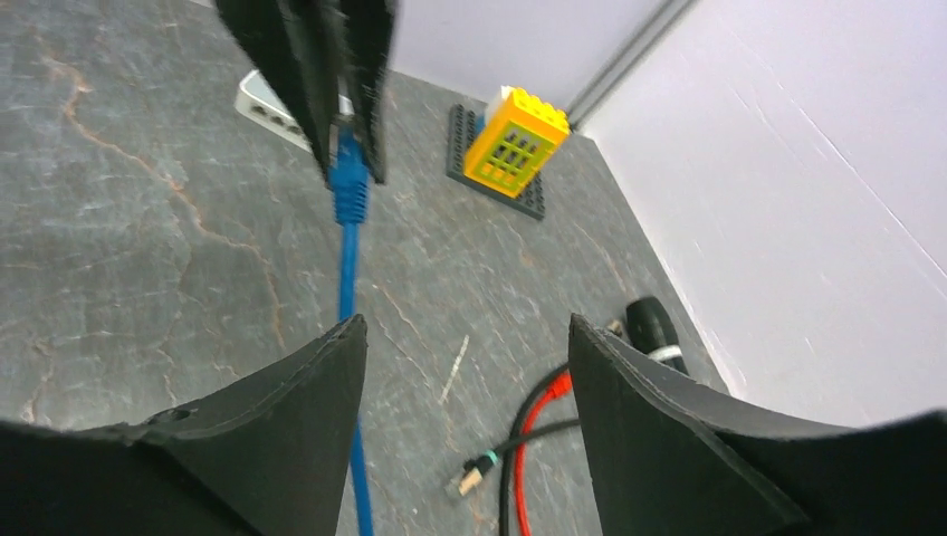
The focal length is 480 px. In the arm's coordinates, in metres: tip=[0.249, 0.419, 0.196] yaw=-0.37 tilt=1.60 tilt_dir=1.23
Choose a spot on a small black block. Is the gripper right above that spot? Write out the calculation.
Small black block: at (527, 203)
Going straight down, the gripper lands at: (281, 485)
Error right in the image ≈ 0.185 m
Error up in the image ≈ 0.333 m
Image right, in the arm's axes = (cos(yaw), sin(yaw)) = (cos(-0.37), sin(-0.37)) = (0.932, -0.362)
Image up, in the arm's axes = (-sin(yaw), cos(yaw)) = (0.362, 0.932)
Move = error right · image right + error up · image up = 0.185 · (0.932, -0.362) + 0.333 · (0.362, 0.932) = (0.293, 0.243) m
New position = tip + move = (0.249, 0.419) + (0.293, 0.243) = (0.542, 0.662) m
Length of the move = √(0.293² + 0.243²) = 0.381 m
Lined up (within 0.02 m)? 0.381 ≥ 0.02, so no
